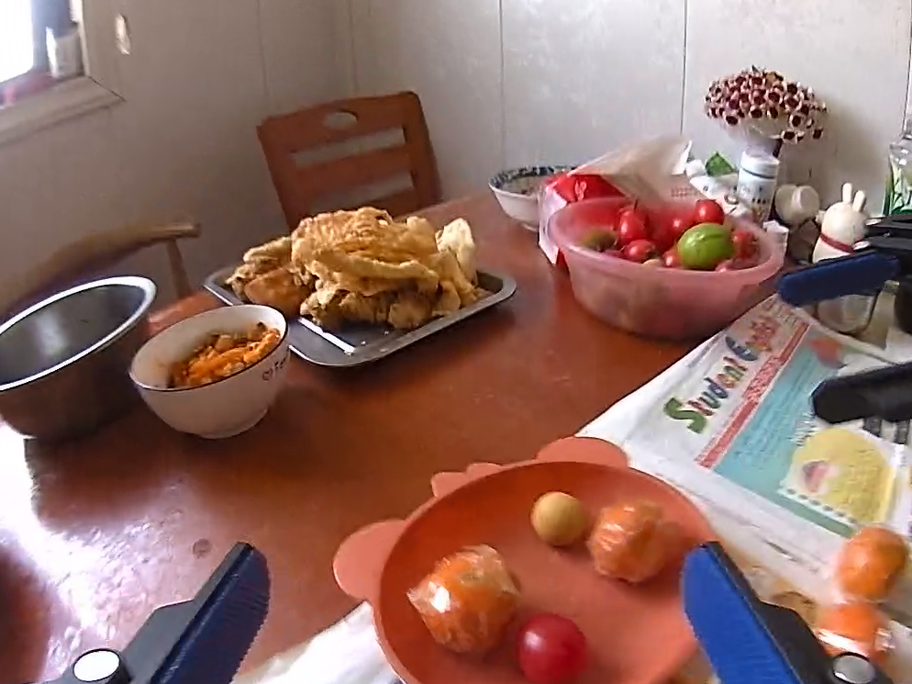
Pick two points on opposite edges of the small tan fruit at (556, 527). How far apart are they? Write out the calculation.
Actual size: about 2.7 cm
Opposite edges: (551, 547), (568, 493)
Size in pixels = sqrt((568 - 551)^2 + (547 - 493)^2) = 57 px
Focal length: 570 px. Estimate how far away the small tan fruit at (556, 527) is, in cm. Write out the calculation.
Distance = focal length * actual size / size in pixels = 570 * 2.7 / 57 = 27.0 cm
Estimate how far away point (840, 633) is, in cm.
18.3
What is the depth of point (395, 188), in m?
1.236
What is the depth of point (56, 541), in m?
0.277
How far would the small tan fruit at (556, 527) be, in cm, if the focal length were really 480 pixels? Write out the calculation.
Distance = focal length * actual size / size in pixels = 480 * 2.7 / 57 = 22.7 cm
